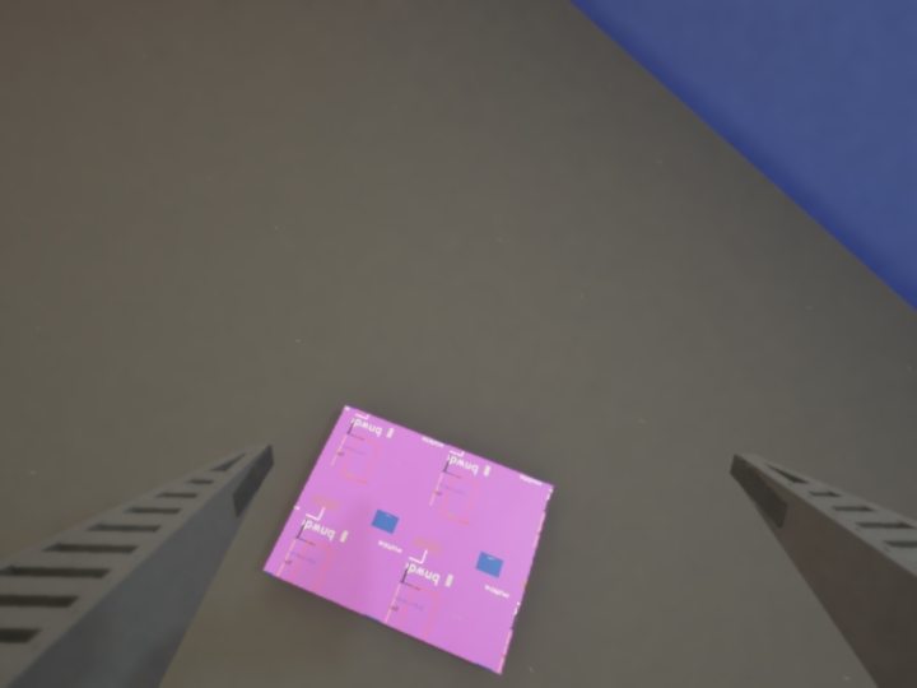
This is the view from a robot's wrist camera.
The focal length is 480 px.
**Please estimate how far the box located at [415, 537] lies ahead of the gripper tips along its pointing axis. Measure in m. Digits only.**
0.156

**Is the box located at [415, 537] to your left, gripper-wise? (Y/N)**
Y.

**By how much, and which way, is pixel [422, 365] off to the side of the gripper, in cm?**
left: 4.2

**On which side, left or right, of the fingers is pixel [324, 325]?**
left

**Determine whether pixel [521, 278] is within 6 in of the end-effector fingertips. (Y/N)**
N.

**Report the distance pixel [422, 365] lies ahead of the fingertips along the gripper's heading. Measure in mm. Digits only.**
263

